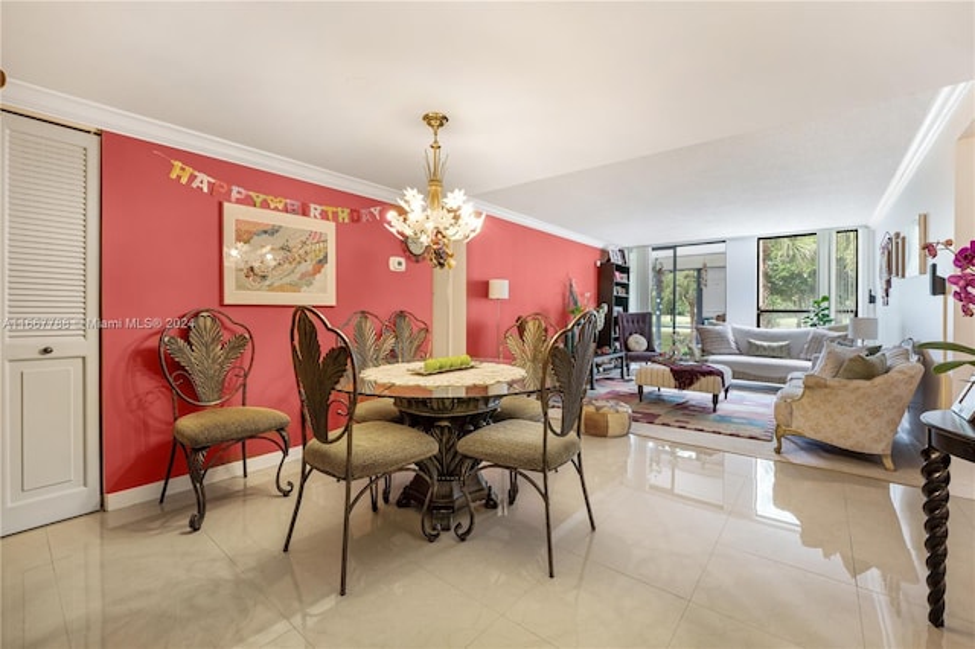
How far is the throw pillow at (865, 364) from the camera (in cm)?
311.1
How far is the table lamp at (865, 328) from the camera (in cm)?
481.6
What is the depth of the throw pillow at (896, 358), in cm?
311.9
